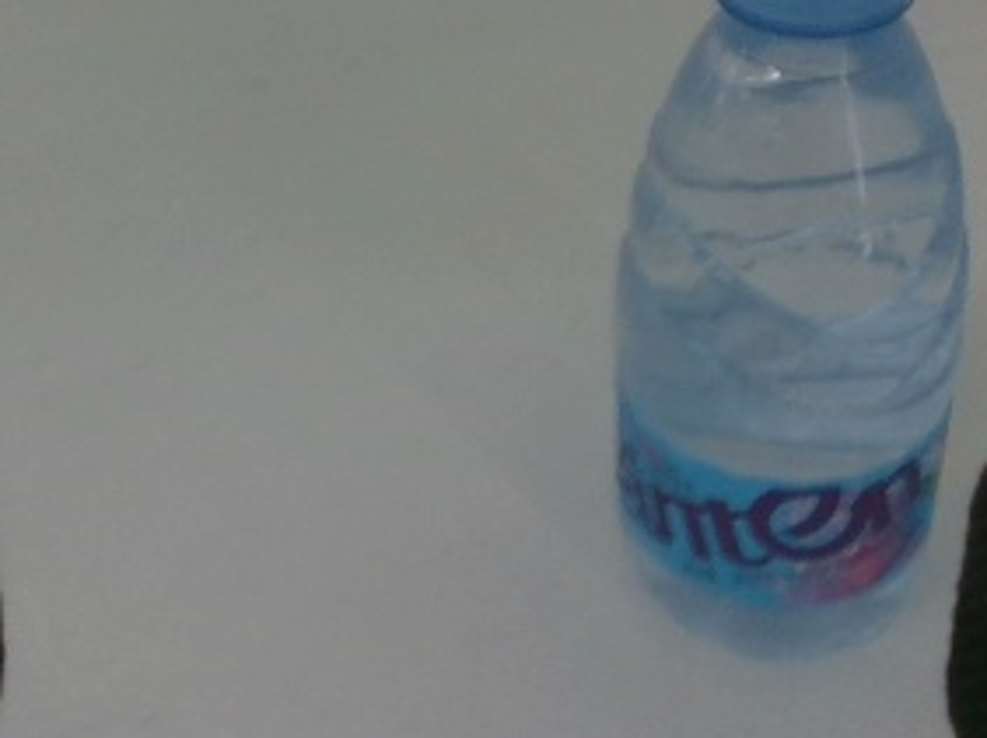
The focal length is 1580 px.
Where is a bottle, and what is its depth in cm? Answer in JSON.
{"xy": [792, 257], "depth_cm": 27.6}
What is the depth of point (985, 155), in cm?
46.7
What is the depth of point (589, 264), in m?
0.440
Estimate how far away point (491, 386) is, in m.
0.407
